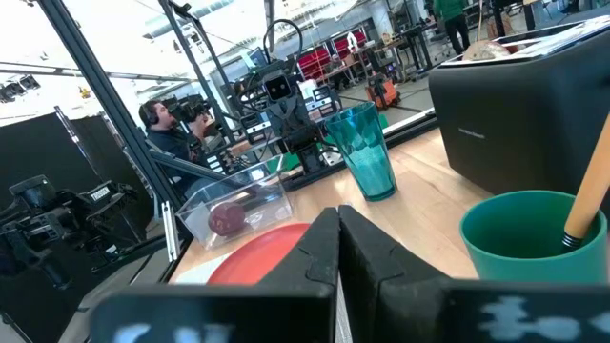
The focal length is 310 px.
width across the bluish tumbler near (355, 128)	7.0 centimetres.
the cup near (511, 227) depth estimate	23.4 centimetres.
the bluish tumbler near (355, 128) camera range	49.1 centimetres.
